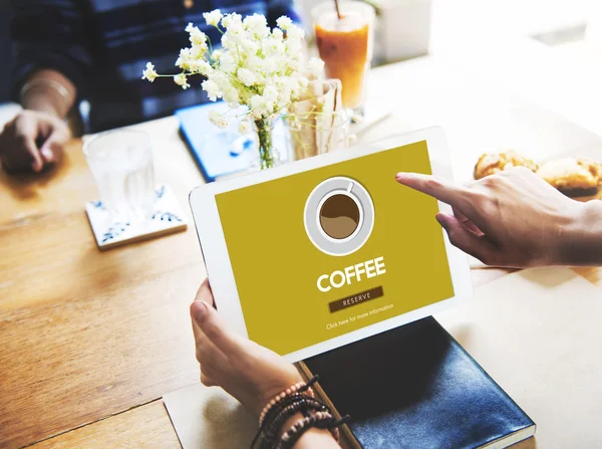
Query: What's the camera depth reading for the blue notebook at (221, 142) in cm? Answer in JSON.
Result: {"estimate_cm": 110.2}
Query: Along the viewing direction, how far away is the pastry at (501, 163) in cm? Answer in JSON.
Result: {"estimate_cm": 97.4}
Query: length the glass of water at (123, 173) please
Give it in cm. Answer in JSON.
Result: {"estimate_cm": 10.0}
Query: For a 20 centimeters opening, is the blue notebook at (221, 142) narrow enough? Answer in JSON.
Result: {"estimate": true}
Query: In the real world, how wide is the tablet at (330, 246) in cm? Answer in JSON.
Result: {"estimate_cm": 22.1}
Query: Give me the range from the camera to the tablet at (330, 246). Give it in cm. Answer in JSON.
Result: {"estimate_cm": 78.8}
Query: Can you tell how far the white coaster at (136, 230) is from the camera in cm? Answer in JSON.
Result: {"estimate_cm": 96.7}
